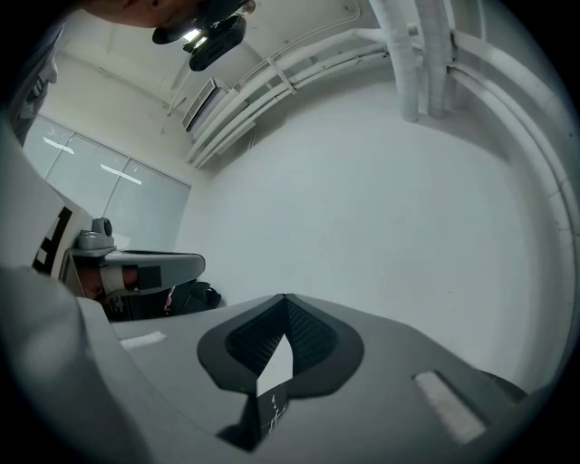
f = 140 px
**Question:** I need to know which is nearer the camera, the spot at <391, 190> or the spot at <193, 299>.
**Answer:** the spot at <391, 190>

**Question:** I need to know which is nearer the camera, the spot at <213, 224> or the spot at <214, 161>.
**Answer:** the spot at <213, 224>

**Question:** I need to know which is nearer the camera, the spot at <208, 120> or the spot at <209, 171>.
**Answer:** the spot at <208, 120>

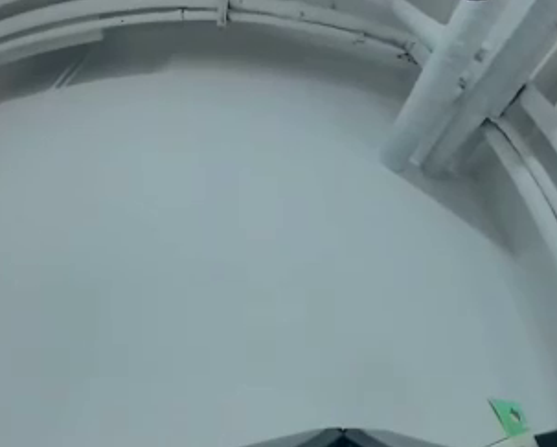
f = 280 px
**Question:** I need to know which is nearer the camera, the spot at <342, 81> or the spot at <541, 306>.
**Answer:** the spot at <541, 306>

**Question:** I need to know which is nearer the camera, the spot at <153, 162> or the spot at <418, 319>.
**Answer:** the spot at <418, 319>

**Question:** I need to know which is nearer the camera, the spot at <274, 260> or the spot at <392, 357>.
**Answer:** the spot at <392, 357>

